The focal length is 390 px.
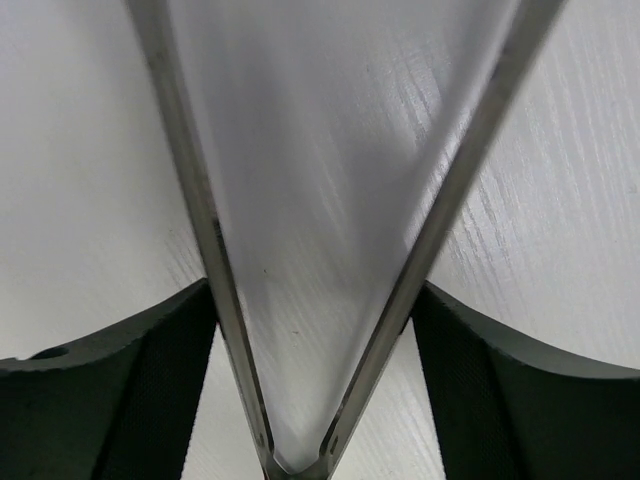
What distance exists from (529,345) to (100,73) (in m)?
0.147

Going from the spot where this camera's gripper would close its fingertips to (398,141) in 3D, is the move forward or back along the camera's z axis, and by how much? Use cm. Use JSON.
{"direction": "back", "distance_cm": 1.8}

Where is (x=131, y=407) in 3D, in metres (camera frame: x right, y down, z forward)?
(-0.042, 0.037, 0.085)

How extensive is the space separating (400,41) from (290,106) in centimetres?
4.0

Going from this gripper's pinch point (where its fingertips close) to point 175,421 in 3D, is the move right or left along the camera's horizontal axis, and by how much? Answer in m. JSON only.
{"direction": "left", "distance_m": 0.039}

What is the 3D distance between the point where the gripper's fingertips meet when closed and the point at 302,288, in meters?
0.005

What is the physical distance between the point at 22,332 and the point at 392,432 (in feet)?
0.545

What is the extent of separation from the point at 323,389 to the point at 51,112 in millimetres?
147

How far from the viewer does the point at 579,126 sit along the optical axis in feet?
0.421

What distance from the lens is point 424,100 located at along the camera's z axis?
4.99 inches

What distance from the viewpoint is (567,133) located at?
0.423 feet

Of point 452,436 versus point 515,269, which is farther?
point 515,269

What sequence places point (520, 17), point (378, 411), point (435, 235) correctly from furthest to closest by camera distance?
point (378, 411)
point (435, 235)
point (520, 17)

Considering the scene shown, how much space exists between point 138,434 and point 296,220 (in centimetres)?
8.1

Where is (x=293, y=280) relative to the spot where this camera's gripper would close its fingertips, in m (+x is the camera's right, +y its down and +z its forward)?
(-0.008, -0.002, 0.002)

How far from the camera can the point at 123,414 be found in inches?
3.22

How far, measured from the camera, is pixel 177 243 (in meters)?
0.147

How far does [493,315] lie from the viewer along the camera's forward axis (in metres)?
0.154

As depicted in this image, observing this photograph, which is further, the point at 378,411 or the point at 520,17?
the point at 378,411

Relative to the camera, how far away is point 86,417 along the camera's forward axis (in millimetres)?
69

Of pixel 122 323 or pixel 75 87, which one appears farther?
pixel 75 87

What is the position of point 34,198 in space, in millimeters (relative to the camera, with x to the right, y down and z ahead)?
(-105, -15, 141)

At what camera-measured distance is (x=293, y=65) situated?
0.124 m

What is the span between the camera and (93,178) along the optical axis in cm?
13.8

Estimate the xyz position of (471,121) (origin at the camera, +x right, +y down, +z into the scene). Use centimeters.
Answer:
(4.9, -3.9, 12.8)

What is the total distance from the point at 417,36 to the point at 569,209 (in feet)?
0.264

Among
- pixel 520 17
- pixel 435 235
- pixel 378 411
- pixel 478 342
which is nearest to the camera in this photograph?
pixel 478 342
